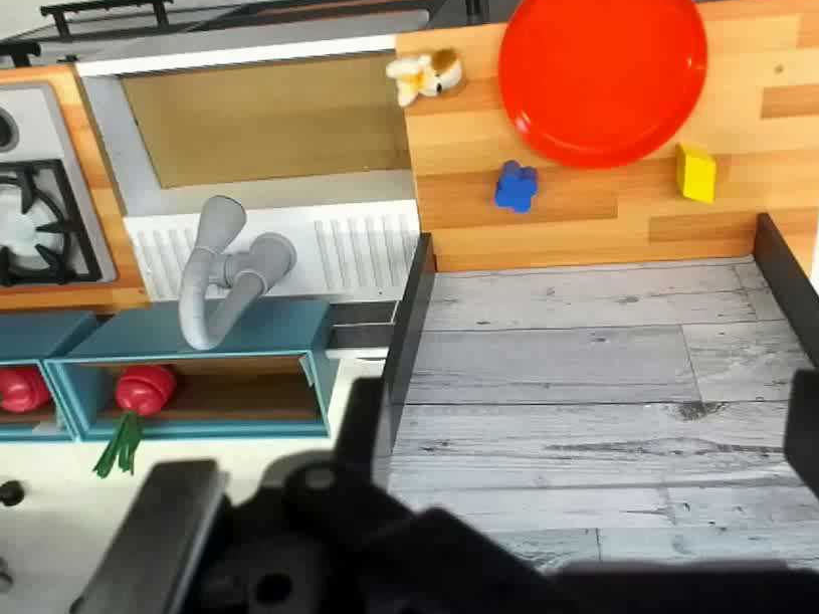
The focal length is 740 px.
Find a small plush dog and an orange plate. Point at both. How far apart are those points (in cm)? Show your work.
Small plush dog: at (423, 73), depth ≈ 67.2 cm
Orange plate: at (602, 60), depth ≈ 65.8 cm
Offset across the image ≈ 16.1 cm
Depth offset = 67.2 - 65.8 = 1.4 cm
Straight-line distance = √(offset across the image² + depth offset²) = √(16.1² + 1.4²) = 16.2 cm
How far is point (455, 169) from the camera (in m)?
0.725
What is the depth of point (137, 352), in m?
0.738
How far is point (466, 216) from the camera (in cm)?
74.9
